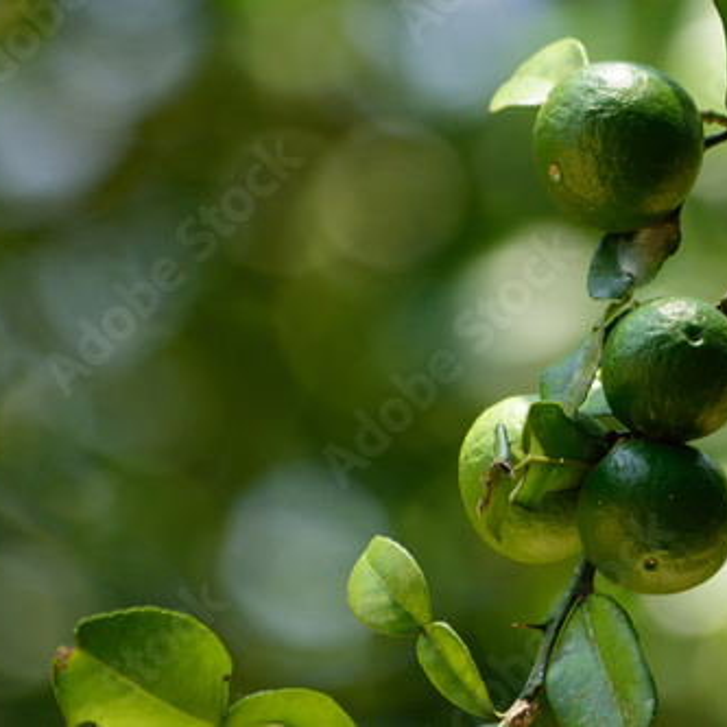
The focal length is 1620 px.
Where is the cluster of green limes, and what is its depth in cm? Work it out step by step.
Pixel: (642, 365)
Edges: (616, 579), (629, 64)
Span in the image = √((629 − 616)² + (579 − 64)²) = 515 px
Physical span ≈ 12.7 cm
Distance = focal length × physical span / span in the image = 1620 × 12.7 / 515 = 39.9 cm
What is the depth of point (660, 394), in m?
0.395
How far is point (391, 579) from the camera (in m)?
0.404
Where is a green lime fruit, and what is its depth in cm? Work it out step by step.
Pixel: (618, 145)
Edges: (533, 140), (701, 151)
Span in the image = √((701 − 533)² + (151 − 140)²) = 168 px
Physical span ≈ 4.3 cm
Distance = focal length × physical span / span in the image = 1620 × 4.3 / 168 = 41.5 cm
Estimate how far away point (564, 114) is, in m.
0.422
